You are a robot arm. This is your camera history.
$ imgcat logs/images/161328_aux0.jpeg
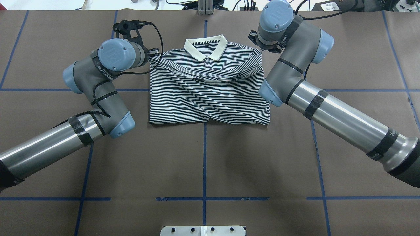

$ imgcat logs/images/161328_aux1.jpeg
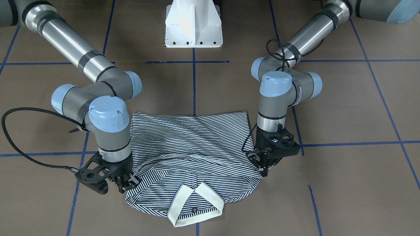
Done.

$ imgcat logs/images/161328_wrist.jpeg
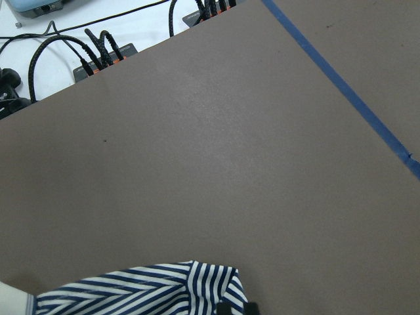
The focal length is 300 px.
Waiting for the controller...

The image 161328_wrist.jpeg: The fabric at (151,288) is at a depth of 22 centimetres.
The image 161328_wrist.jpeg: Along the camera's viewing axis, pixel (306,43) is 30 centimetres out.
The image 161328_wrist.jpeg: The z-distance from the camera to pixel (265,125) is 27 centimetres.
